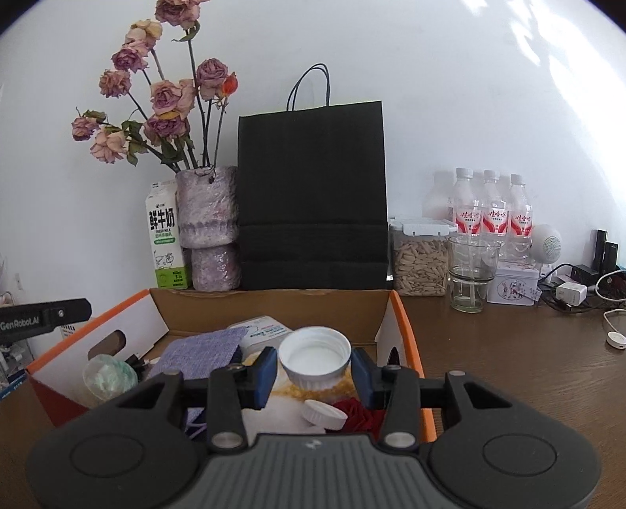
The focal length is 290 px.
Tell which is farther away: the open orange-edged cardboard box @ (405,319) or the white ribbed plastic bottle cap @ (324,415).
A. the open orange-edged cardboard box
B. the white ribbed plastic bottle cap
A. the open orange-edged cardboard box
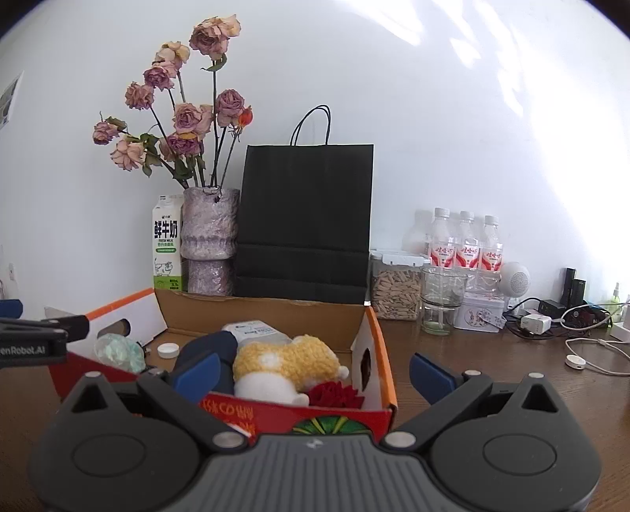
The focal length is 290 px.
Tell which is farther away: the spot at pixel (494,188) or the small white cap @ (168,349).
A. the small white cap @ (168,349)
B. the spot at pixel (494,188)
B. the spot at pixel (494,188)
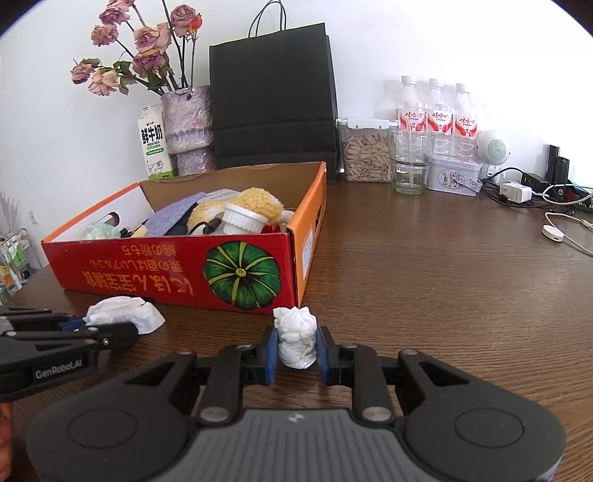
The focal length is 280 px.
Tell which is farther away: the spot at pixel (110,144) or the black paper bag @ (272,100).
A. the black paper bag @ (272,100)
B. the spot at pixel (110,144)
B. the spot at pixel (110,144)
